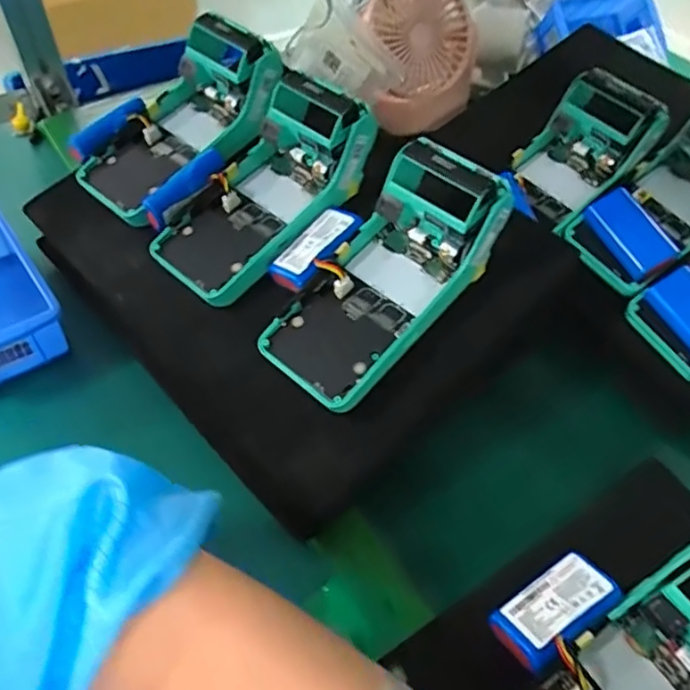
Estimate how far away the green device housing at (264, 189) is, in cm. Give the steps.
Opposite edges: (352, 99), (196, 295)
Real size ~ 17.7 cm
Size in pixels = sqrt((352 - 196)**2 + (295 - 99)**2) = 251 px
Focal length ~ 590 px
Depth = focal length * real size / size in pixels = 590 * 17.7 / 251 = 41.6 cm
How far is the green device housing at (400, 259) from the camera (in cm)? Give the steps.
Opposite edges: (480, 165), (304, 391)
Real size ~ 18.2 cm
Size in pixels = sqrt((480 - 304)**2 + (391 - 165)**2) = 286 px
Depth = focal length * real size / size in pixels = 590 * 18.2 / 286 = 37.5 cm
